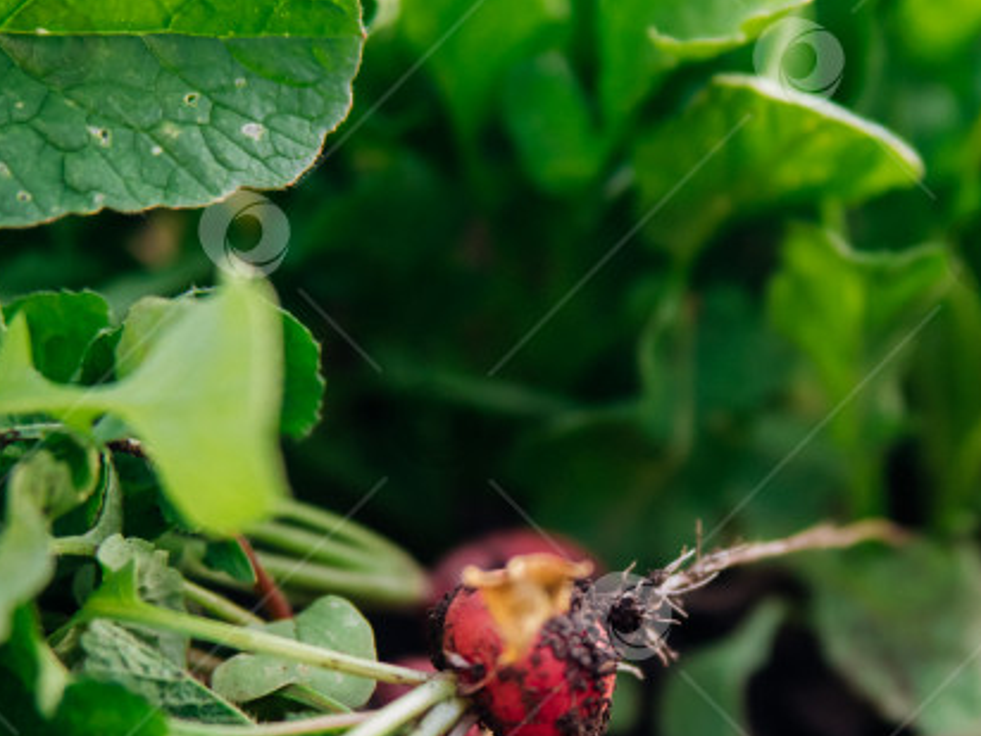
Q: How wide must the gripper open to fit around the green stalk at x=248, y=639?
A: 0.3 centimeters
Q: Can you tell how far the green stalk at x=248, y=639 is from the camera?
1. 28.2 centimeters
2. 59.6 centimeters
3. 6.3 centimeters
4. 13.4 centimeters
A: 1
